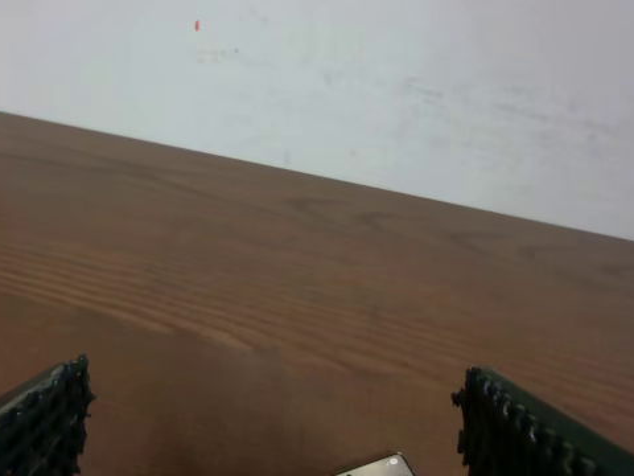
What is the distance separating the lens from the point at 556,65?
1.780ft

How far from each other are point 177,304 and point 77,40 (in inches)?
16.93

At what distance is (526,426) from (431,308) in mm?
347

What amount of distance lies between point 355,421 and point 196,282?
0.177m

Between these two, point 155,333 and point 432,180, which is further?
point 432,180

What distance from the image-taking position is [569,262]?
553 millimetres

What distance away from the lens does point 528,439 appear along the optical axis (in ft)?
0.240

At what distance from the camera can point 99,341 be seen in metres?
0.295

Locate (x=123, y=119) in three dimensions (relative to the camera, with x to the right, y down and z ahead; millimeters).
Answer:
(-280, -171, 598)

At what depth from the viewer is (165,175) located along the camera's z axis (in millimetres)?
534

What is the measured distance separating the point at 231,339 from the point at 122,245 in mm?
154

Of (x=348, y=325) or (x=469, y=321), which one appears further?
(x=469, y=321)

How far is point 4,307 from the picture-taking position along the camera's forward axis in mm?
300

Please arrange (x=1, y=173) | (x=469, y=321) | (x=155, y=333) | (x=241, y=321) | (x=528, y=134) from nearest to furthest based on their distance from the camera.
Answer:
1. (x=155, y=333)
2. (x=241, y=321)
3. (x=469, y=321)
4. (x=1, y=173)
5. (x=528, y=134)

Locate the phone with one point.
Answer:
(379, 466)

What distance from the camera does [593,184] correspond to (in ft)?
2.021

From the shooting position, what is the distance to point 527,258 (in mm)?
537

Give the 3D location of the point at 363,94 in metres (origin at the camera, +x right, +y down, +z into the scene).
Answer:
(0.060, -0.187, 0.568)
